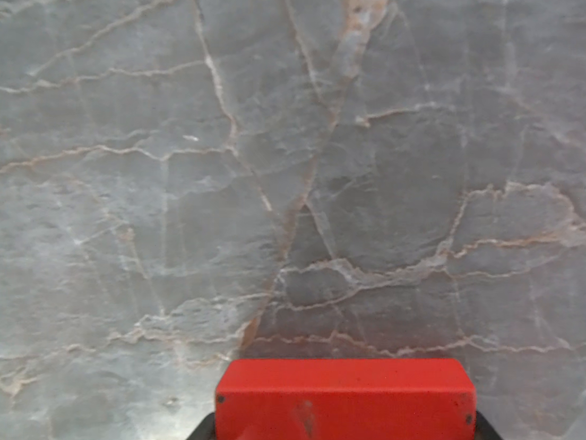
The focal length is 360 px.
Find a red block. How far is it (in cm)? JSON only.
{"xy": [346, 432], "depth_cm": 8.1}
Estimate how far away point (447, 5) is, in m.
0.088
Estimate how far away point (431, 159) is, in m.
0.093
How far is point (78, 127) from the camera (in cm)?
9.4
